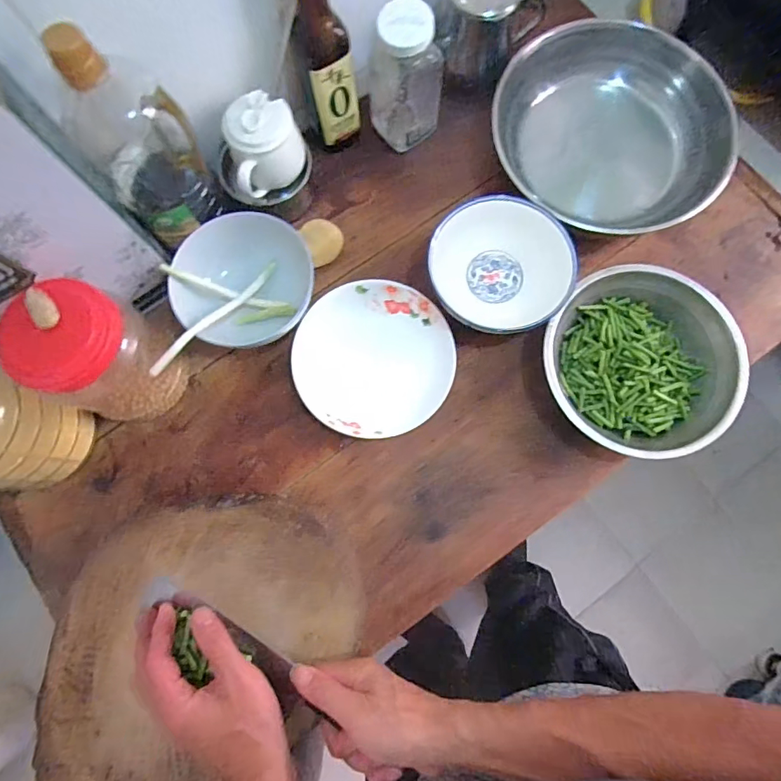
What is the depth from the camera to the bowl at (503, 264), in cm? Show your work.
Edges: (427, 266), (578, 266)
Actual span across the line of sight ≈ 19.1 cm
Apparent span = 578 - 427 = 151 px
Focal length ≈ 470 px
Distance from the camera = focal length · actual span / apparent span = 470 · 19.1 / 151 = 59.5 cm
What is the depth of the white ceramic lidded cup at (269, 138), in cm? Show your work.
Edges: (243, 94), (283, 189)
Actual span across the line of sight ≈ 12.8 cm
Apparent span = √((283 - 243)² + (189 - 94)²) = 103 px
Distance from the camera = focal length · actual span / apparent span = 470 · 12.8 / 103 = 58.4 cm
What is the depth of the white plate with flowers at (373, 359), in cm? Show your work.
Edges: (290, 359), (456, 359)
Actual span across the line of sight ≈ 21.2 cm
Apparent span = 456 - 290 = 166 px
Distance from the camera = focal length · actual span / apparent span = 470 · 21.2 / 166 = 60.0 cm
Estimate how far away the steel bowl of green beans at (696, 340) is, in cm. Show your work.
Edges: (542, 360), (749, 360)
Actual span across the line of sight ≈ 25.5 cm
Apparent span = 749 - 542 = 207 px
Distance from the camera = focal length · actual span / apparent span = 470 · 25.5 / 207 = 57.9 cm
